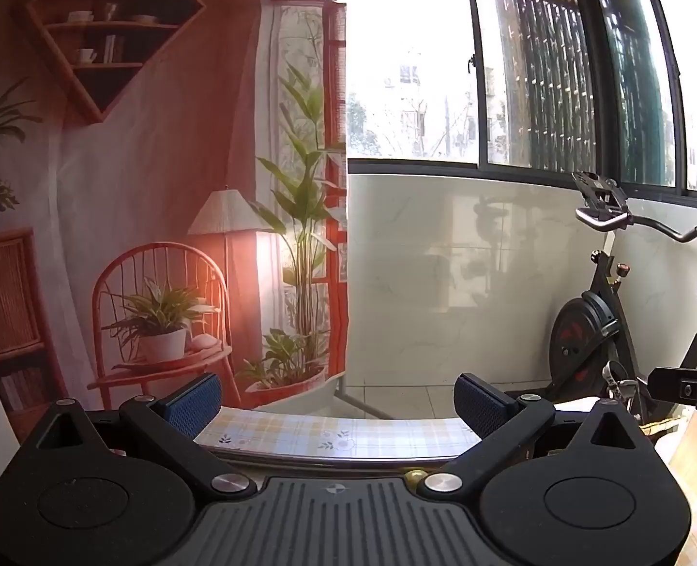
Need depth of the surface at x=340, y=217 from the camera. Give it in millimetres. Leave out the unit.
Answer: 1318
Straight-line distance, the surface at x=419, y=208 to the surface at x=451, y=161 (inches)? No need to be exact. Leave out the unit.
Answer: 13
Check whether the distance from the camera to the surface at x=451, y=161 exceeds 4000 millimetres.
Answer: no
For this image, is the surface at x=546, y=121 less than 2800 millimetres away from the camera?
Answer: yes
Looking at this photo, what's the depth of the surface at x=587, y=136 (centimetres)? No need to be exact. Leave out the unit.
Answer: 157
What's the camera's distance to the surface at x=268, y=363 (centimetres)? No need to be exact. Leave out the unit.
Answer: 120
